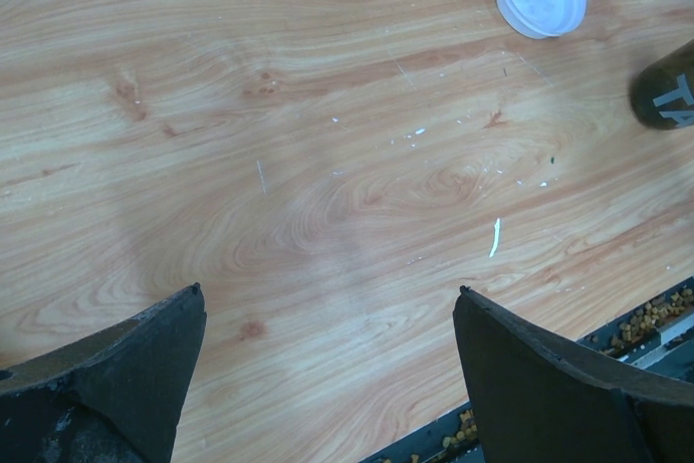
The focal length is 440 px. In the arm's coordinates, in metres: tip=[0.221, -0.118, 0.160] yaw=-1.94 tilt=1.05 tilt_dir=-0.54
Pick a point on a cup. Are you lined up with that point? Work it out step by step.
Cup: pixel (690, 90)
Where the gripper would land, going straight down: (264, 298)
Error right in the picture ≈ 0.349 m
Error up in the picture ≈ 0.180 m
Picture right, in the arm's axes = (cos(yaw), sin(yaw)) = (cos(-1.94), sin(-1.94)) = (-0.361, -0.933)
Picture up, in the arm's axes = (-sin(yaw), cos(yaw)) = (0.933, -0.361)
Move = error right × picture right + error up × picture up = 0.349 × (-0.361, -0.933) + 0.180 × (0.933, -0.361) = (0.042, -0.391) m
New position = tip + move = (0.221, -0.118) + (0.042, -0.391) = (0.263, -0.509) m
Distance to move = √(0.042² + (-0.391)²) = 0.393 m
Lined up (within 0.02 m)? 0.393 ≥ 0.02, so no
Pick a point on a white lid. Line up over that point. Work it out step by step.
White lid: pixel (548, 22)
Where the gripper would land, going straight down: (264, 298)
Error right in the picture ≈ 0.244 m
Error up in the picture ≈ 0.249 m
Picture right, in the arm's axes = (cos(yaw), sin(yaw)) = (cos(-1.94), sin(-1.94)) = (-0.361, -0.933)
Picture up, in the arm's axes = (-sin(yaw), cos(yaw)) = (0.933, -0.361)
Move = error right × picture right + error up × picture up = 0.244 × (-0.361, -0.933) + 0.249 × (0.933, -0.361) = (0.144, -0.318) m
New position = tip + move = (0.221, -0.118) + (0.144, -0.318) = (0.365, -0.436) m
Distance to move = √(0.144² + (-0.318)²) = 0.349 m
Lined up already (within 0.02 m)? 0.349 ≥ 0.02, so no
